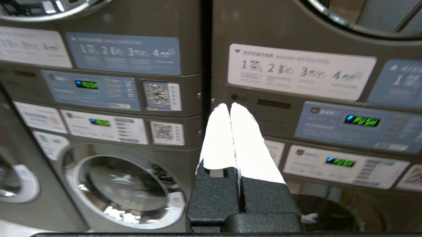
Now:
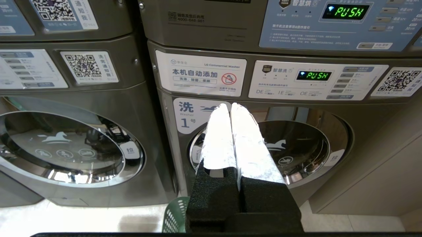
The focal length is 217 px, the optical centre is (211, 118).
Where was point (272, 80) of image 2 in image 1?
[304, 161]
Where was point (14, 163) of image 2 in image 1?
[86, 195]
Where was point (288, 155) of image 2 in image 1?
[320, 229]
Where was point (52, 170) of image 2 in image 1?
[110, 206]
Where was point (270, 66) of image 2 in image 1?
[303, 150]
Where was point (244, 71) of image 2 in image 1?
[282, 151]
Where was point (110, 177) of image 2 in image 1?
[153, 220]
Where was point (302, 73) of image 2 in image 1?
[329, 159]
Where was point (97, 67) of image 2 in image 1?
[171, 134]
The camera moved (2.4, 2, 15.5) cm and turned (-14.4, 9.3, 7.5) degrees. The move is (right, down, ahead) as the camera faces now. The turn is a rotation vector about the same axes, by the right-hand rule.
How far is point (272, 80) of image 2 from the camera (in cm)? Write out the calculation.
In image 1: (304, 161)
Lens distortion: small
Corrected for the turn = (304, 161) rotated by (14.4, -9.3, -7.5) degrees = (265, 96)
Parallax in y = 96 - 80 = 16 px
Pixels from centre = 96 - 118 = -22 px
Depth = (focal length × move down - pixels from centre × move ahead) / parallax = (217 × 2 - (-22) × 15.5) / 16 = (434 - (-341)) / 16 = 775 / 16 = 48.4 cm
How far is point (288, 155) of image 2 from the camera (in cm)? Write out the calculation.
In image 1: (320, 229)
Lens distortion: small
Corrected for the turn = (320, 229) rotated by (14.4, -9.3, -7.5) degrees = (280, 152)
Parallax in x = 280 - 288 = -8 px, too small to triangulate
Depth ≈ 77.4 cm
